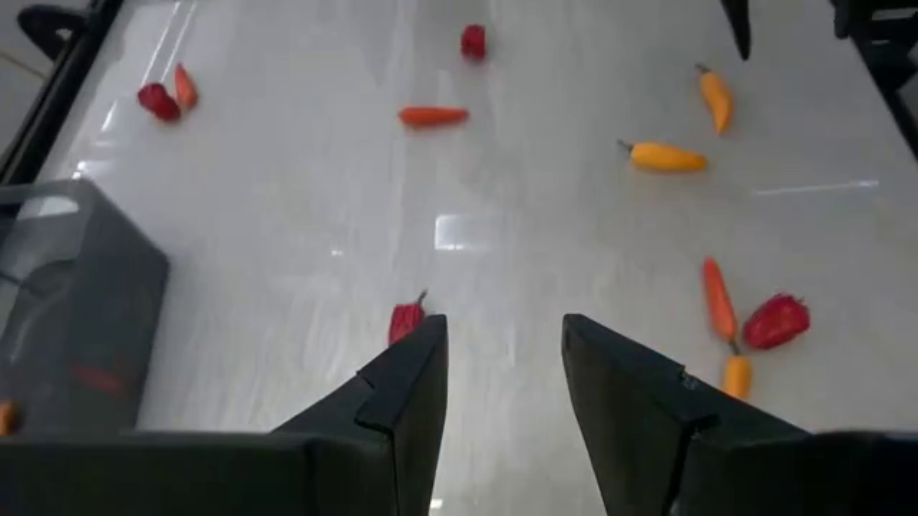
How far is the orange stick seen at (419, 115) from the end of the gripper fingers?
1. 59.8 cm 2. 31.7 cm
2
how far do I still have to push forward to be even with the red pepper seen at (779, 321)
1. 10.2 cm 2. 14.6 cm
2
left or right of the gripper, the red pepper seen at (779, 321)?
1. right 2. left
1
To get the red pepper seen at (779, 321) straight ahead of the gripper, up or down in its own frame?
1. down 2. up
1
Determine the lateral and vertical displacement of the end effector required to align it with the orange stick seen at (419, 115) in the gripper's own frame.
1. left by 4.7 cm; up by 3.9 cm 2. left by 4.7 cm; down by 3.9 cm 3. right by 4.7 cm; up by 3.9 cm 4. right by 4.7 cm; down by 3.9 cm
1
